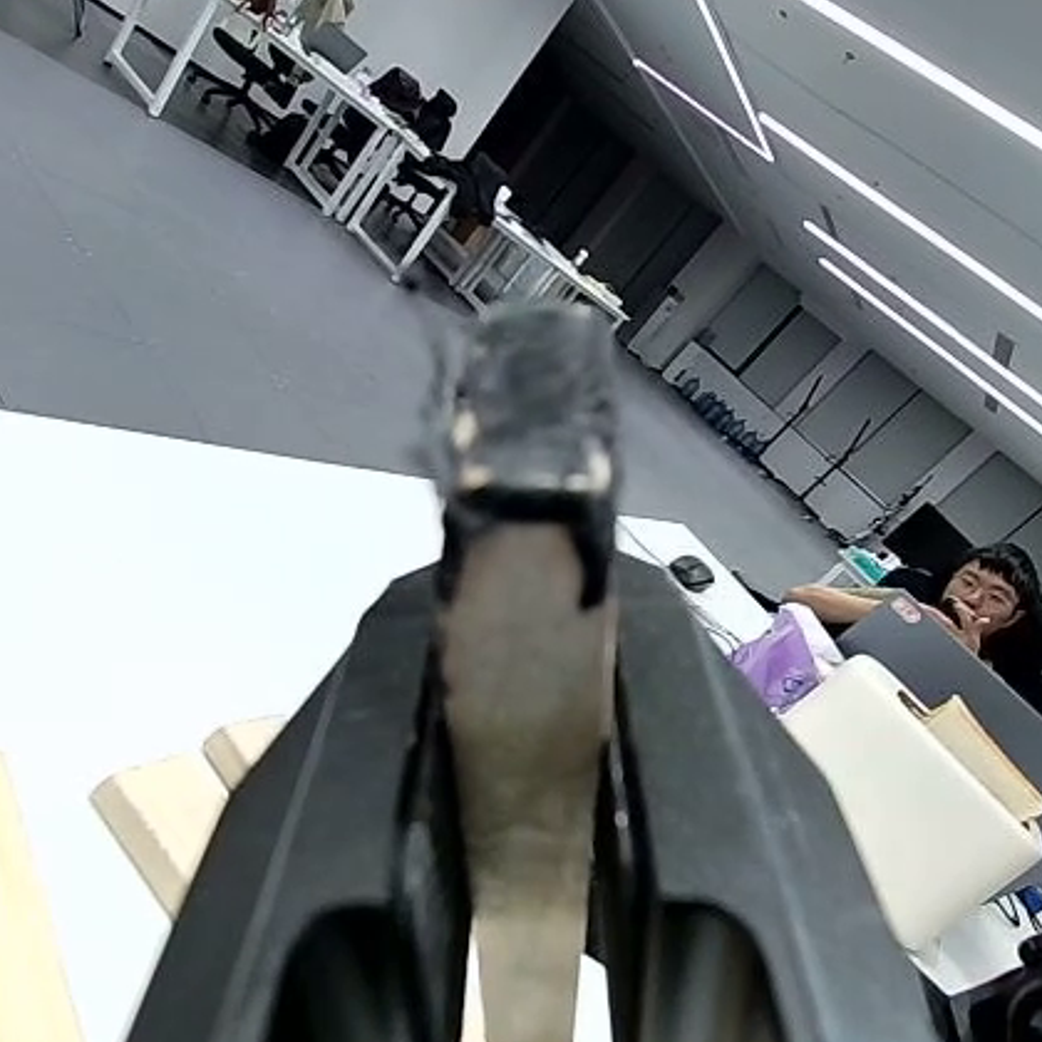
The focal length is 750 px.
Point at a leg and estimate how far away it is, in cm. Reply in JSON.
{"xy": [532, 750], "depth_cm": 6.3}
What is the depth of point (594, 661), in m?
0.058
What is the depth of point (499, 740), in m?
0.063
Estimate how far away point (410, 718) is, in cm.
6.3
